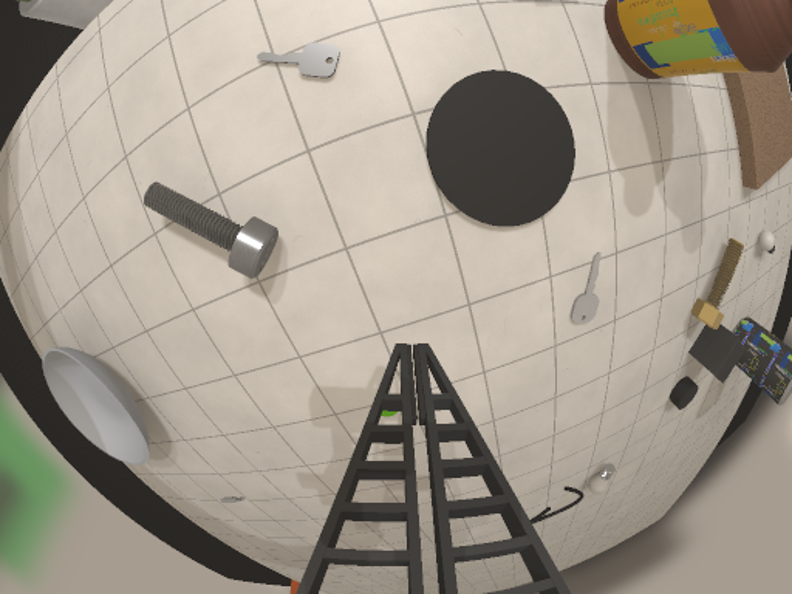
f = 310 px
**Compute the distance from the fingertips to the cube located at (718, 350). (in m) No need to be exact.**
0.34 m

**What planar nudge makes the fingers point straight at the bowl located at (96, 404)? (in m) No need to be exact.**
0.34 m left, 0.13 m down

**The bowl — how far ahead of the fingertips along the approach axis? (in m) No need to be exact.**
0.03 m

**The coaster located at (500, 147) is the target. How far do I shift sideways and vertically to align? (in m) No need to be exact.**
0.05 m right, 0.07 m up

